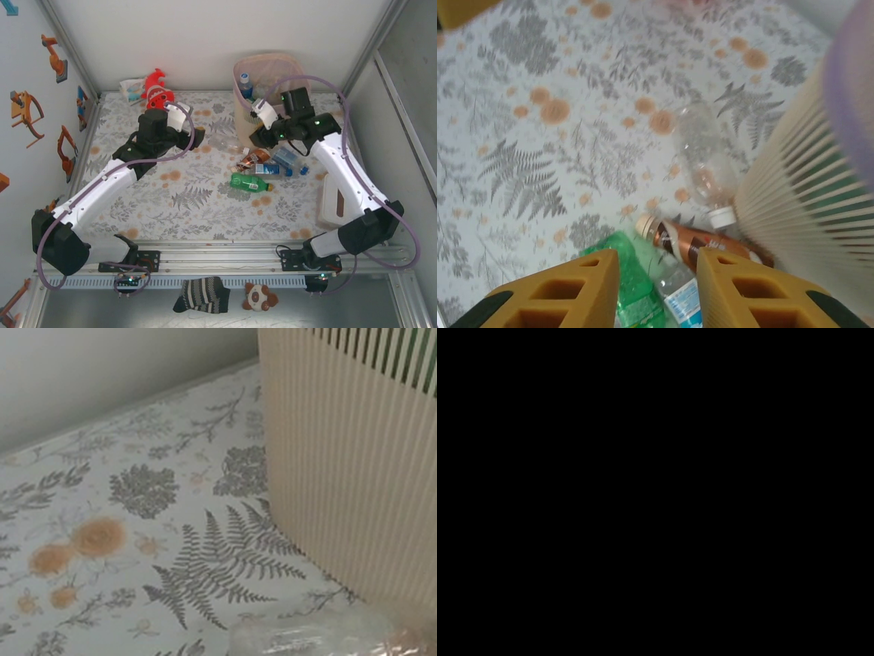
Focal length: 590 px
<question>What's the depth to point (299, 512) (centimeters)?</question>
<answer>41.9</answer>
<question>What's the depth to point (39, 646) (centimeters)?</question>
<answer>40.4</answer>
<question>What's the depth to point (73, 619) (centimeters)?</question>
<answer>41.7</answer>
<question>What's the depth to point (67, 386) (centimeters)?</question>
<answer>58.0</answer>
<question>What's the depth to point (163, 627) (centimeters)?</question>
<answer>41.1</answer>
<question>What's the depth to point (191, 525) (centimeters)?</question>
<answer>47.2</answer>
<question>What depth would a depth sensor at the camera report for point (199, 578) (centimeters)?</question>
<answer>43.8</answer>
